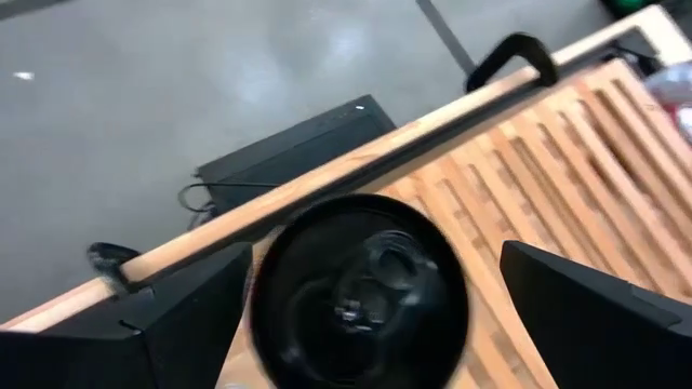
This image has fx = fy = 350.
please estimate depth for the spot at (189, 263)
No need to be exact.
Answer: Estimated at 0.4 m.
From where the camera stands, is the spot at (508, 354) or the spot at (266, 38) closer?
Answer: That's the spot at (508, 354).
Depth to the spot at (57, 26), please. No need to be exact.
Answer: It's roughly 1.3 m from the lens.
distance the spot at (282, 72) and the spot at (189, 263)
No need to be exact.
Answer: About 1.2 m.
